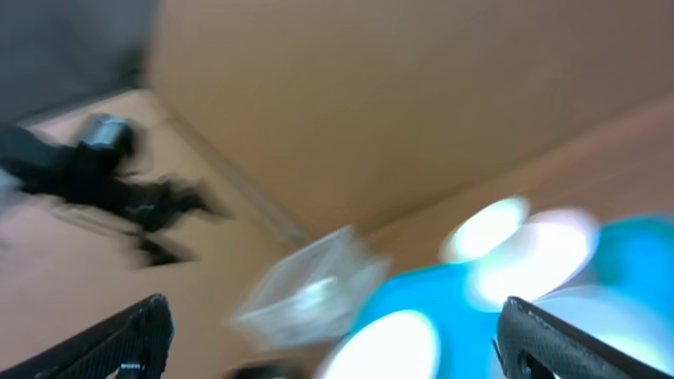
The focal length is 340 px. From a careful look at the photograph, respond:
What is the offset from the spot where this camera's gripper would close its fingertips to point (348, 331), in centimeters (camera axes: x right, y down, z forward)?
(2.4, 20.6, 47.9)

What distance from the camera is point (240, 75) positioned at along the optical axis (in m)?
0.78

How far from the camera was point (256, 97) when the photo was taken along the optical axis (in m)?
0.80

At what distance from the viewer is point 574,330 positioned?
7.1 cm

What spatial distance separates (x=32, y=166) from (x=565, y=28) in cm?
68.9

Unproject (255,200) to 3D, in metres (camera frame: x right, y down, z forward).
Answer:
(-0.247, 0.039, 1.074)

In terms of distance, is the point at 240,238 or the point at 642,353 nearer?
the point at 642,353

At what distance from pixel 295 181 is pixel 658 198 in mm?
724

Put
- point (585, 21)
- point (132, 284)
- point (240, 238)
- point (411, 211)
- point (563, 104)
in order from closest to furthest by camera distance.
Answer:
1. point (585, 21)
2. point (563, 104)
3. point (411, 211)
4. point (132, 284)
5. point (240, 238)

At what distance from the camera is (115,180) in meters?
0.44

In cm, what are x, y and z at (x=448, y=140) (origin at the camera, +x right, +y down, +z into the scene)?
(21.3, -8.9, 63.8)

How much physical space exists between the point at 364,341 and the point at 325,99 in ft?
1.53

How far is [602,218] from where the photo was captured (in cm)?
36.2

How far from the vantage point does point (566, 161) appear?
489 mm

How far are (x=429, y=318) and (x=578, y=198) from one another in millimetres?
237

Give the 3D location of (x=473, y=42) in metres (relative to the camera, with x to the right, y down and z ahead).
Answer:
(0.215, -0.224, 0.523)

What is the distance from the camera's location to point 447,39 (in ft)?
1.76

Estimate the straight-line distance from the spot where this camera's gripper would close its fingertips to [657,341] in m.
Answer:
0.27

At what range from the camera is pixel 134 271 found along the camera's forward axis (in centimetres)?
87.8

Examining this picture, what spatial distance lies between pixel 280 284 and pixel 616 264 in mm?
719

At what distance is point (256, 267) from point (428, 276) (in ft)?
2.22

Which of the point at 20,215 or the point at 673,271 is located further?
the point at 20,215

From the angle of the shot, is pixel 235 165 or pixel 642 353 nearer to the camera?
pixel 642 353

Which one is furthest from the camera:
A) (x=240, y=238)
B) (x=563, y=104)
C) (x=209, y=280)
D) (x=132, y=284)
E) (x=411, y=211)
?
(x=240, y=238)

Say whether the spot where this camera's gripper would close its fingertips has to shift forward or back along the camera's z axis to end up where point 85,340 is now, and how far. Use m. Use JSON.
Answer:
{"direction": "back", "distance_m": 0.029}

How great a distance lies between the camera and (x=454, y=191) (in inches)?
27.34

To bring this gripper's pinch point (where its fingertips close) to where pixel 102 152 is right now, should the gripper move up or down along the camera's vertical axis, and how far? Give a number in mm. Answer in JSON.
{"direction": "up", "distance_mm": 82}
